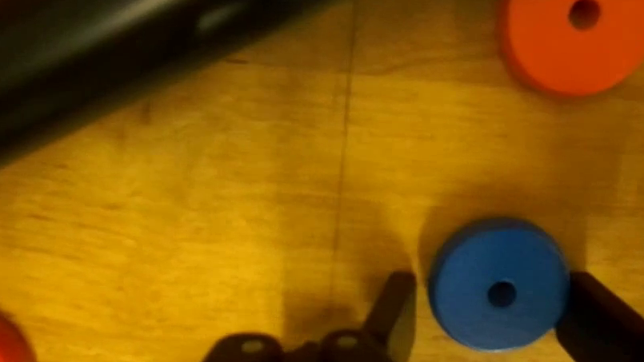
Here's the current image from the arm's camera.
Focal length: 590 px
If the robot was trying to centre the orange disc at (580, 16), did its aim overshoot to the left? Yes.
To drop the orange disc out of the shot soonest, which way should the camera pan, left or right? Left.
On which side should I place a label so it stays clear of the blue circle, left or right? Left.
